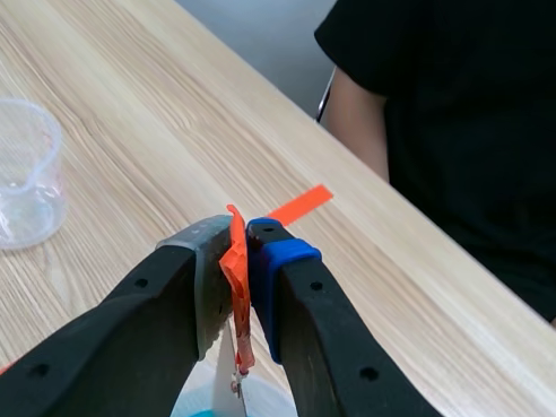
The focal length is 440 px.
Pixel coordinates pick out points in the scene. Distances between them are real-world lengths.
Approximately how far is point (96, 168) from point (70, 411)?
39.2 cm

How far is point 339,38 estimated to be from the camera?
2.003 feet

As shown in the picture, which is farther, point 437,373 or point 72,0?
point 72,0

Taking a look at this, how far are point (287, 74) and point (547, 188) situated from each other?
1.840 ft

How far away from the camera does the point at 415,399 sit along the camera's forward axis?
0.060m

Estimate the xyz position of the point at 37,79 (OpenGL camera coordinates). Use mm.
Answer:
(-257, 138, -479)

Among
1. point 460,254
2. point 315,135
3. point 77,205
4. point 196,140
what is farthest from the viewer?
point 315,135

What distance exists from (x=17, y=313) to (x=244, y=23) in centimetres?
68.9

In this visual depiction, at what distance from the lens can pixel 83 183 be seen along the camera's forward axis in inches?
15.99

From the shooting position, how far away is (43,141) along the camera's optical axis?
0.350 m

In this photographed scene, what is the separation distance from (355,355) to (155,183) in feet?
1.237

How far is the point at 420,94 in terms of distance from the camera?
0.579m

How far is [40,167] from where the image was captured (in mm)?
299

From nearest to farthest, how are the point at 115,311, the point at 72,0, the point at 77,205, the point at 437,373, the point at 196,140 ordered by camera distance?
the point at 115,311
the point at 437,373
the point at 77,205
the point at 196,140
the point at 72,0

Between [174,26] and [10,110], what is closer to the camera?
[10,110]

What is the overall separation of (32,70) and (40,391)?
519mm

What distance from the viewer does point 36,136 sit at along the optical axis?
0.347 metres

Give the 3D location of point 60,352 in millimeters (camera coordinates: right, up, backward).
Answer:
(-33, -22, -66)

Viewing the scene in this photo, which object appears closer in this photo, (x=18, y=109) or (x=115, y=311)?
(x=115, y=311)

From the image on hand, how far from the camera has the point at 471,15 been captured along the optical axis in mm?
493

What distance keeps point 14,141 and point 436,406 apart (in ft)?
1.285

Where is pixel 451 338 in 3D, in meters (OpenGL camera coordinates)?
(0.148, -0.111, -0.371)

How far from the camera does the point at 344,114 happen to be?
63.8 centimetres
